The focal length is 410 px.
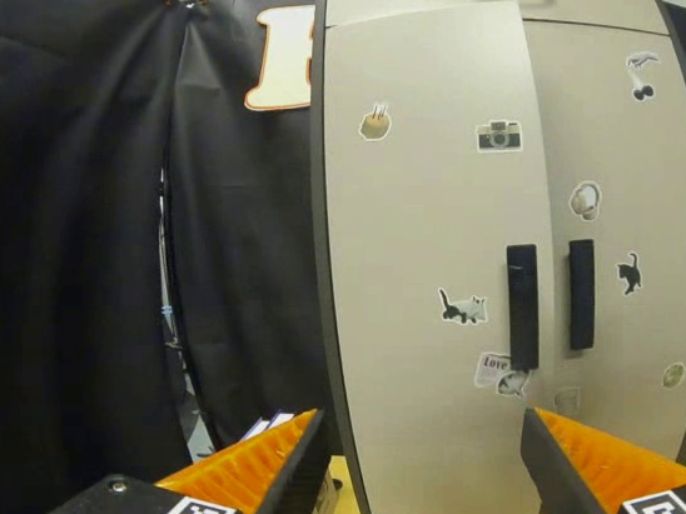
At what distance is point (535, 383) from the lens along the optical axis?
15.55 inches

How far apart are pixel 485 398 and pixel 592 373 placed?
5.43 inches

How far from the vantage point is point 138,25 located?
684 millimetres

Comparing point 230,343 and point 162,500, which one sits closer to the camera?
point 162,500

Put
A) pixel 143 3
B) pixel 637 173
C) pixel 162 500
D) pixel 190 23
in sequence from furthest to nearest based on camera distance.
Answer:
pixel 190 23 > pixel 143 3 > pixel 637 173 > pixel 162 500

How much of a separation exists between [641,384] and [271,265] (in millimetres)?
736

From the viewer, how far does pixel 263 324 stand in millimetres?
878

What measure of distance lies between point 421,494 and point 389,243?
0.398 metres

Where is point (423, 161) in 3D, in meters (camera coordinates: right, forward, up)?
(0.086, 0.417, 0.118)

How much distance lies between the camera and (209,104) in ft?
2.813

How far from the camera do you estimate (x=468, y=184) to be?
1.310ft

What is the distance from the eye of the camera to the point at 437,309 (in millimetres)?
430

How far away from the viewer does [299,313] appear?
0.869 meters

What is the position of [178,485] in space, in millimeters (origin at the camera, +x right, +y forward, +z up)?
(-53, 93, -76)

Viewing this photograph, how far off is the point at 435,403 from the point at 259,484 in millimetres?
385

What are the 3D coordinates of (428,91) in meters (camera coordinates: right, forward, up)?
(0.088, 0.399, 0.207)

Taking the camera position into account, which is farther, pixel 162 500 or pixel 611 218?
pixel 611 218

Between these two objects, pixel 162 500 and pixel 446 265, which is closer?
pixel 162 500

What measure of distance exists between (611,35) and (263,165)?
0.721 m

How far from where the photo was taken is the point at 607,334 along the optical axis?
1.269 ft

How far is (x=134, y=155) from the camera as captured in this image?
769mm

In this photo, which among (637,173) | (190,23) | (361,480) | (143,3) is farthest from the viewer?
(190,23)

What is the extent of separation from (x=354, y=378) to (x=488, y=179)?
30.3 centimetres
